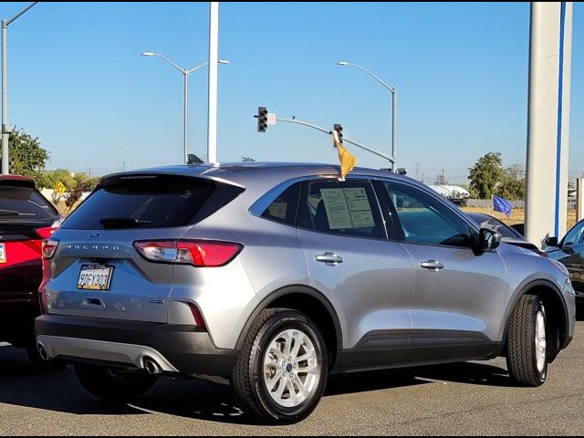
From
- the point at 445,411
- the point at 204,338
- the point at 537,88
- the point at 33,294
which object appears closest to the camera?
the point at 204,338

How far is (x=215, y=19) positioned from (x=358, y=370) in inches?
417

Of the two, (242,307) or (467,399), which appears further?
(467,399)

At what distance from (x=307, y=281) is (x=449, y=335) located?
5.15 ft

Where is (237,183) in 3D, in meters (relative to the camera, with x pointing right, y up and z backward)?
(-0.36, 0.23, -6.32)

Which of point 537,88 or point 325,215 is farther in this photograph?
point 537,88

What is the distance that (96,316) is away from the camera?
242 inches

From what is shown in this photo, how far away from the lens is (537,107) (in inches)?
777

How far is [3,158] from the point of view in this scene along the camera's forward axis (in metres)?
28.6

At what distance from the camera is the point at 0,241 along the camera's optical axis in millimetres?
8141

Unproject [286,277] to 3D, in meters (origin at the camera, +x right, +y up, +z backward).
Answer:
(-0.03, -0.38, -6.17)

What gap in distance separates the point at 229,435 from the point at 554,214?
15496 millimetres

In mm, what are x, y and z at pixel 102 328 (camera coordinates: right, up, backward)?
(-1194, -687, -6043)

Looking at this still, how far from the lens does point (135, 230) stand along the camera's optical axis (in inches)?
241

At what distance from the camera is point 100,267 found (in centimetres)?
619

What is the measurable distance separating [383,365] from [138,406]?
6.02ft

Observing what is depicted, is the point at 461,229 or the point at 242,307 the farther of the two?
the point at 461,229

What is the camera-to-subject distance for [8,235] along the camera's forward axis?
324 inches

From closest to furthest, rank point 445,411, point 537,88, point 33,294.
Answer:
point 445,411 < point 33,294 < point 537,88

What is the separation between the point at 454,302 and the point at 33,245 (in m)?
3.68

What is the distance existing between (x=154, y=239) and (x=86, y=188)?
62825 mm

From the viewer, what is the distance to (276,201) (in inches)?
255

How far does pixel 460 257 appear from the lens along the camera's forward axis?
746 cm
